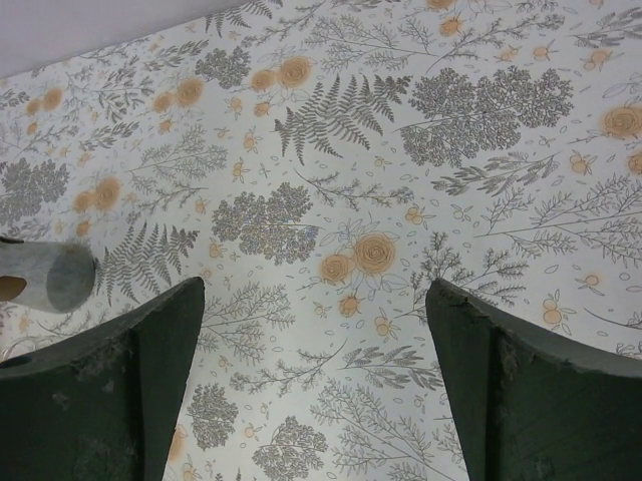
<question>please estimate depth for pixel (x=171, y=418)
Answer in mm. Roughly is fine.</question>
<answer>117</answer>
<question>Please tell me the depth of pixel (x=561, y=174) as seen from the camera. Answer in mm. Roughly is fine.</question>
<answer>337</answer>
<question>Judging from the image, how far is pixel (x=516, y=115) from pixel (x=561, y=174) (mm)? Roughly is fine.</question>
<answer>69</answer>
